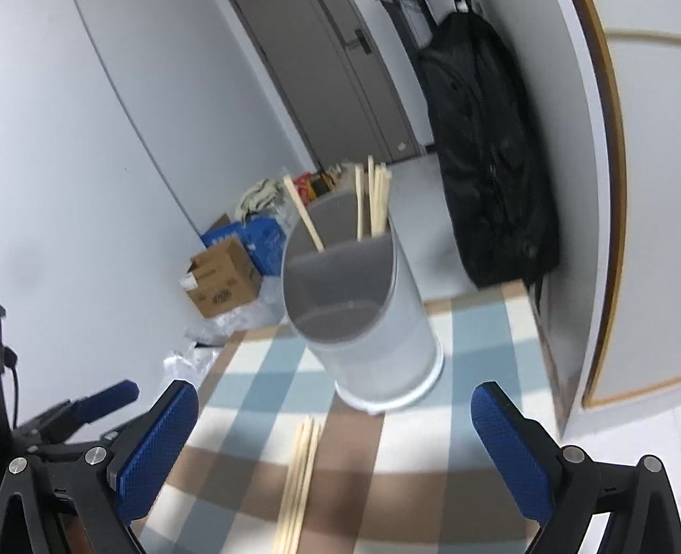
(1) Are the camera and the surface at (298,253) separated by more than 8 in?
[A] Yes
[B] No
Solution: A
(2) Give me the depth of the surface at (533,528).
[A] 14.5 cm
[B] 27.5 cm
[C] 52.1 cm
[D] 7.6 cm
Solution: A
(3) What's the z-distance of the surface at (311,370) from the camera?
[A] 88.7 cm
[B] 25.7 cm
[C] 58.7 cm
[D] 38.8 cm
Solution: D
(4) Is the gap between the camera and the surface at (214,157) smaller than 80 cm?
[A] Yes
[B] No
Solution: B
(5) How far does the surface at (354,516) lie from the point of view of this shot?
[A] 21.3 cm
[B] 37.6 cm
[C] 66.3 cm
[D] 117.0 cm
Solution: A
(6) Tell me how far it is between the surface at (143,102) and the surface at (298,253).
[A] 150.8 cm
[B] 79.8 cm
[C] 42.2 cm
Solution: A
